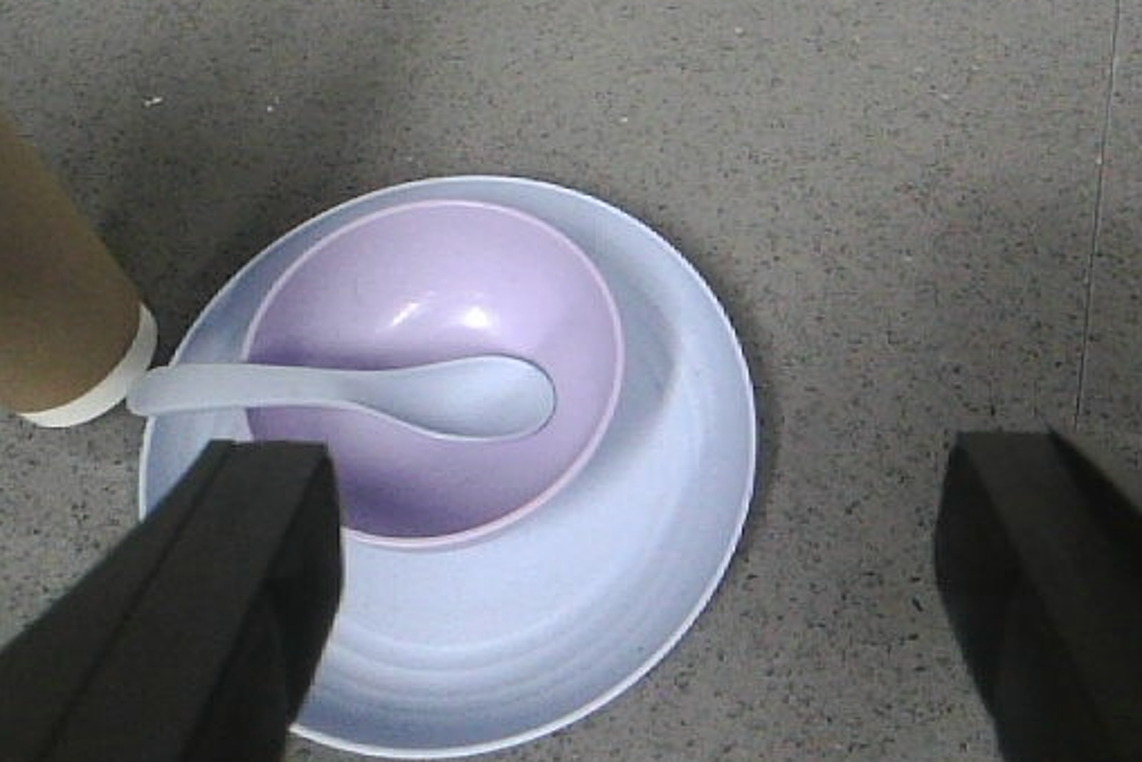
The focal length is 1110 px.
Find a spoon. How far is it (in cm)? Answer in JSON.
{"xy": [473, 398], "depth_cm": 42.6}
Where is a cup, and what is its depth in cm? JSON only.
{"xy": [39, 322], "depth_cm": 36.3}
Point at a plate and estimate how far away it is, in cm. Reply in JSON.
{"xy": [473, 648], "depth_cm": 38.0}
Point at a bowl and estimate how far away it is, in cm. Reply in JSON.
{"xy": [428, 282], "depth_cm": 43.7}
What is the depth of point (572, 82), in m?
0.535
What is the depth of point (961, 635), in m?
0.110
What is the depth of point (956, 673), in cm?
38.5
